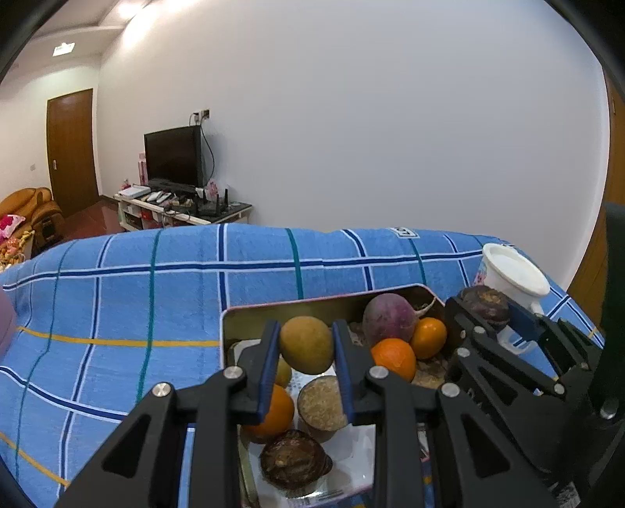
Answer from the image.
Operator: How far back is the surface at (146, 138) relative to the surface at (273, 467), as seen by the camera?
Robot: Around 53.2 inches.
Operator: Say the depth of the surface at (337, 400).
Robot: Around 5.0 inches.
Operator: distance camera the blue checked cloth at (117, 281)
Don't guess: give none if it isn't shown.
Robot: Around 7.8 inches.
